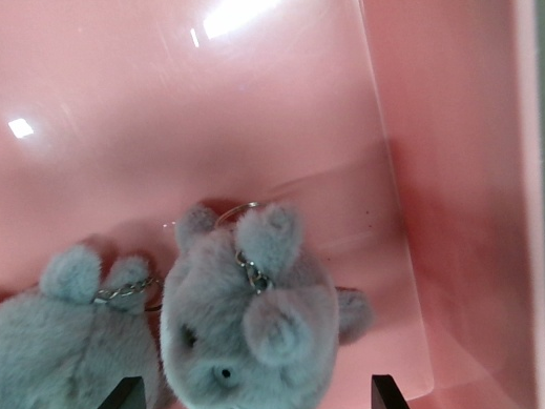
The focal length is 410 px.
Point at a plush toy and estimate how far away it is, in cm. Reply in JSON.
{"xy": [255, 317], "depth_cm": 12.0}
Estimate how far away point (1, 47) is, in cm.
16.4
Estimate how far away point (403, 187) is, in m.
0.18
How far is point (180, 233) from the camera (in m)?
0.19
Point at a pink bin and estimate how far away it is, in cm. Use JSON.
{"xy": [374, 104], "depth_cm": 17.8}
